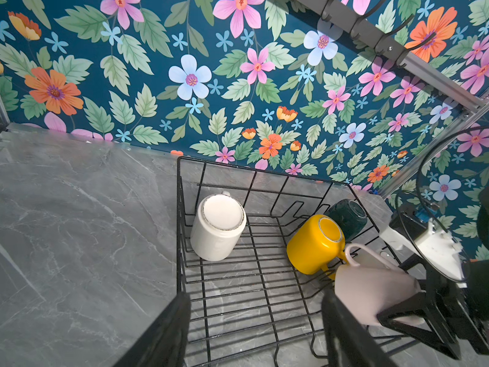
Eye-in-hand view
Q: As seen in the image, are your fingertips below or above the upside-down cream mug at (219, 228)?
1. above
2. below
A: 2
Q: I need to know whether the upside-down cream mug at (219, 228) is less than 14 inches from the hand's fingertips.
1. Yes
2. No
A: 1
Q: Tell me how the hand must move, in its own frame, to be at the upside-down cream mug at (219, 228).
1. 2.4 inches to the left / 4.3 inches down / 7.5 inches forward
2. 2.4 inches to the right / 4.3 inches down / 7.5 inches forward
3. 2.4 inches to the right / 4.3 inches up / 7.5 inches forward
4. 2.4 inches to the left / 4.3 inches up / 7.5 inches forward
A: 1
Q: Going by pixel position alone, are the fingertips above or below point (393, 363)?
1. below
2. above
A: 2
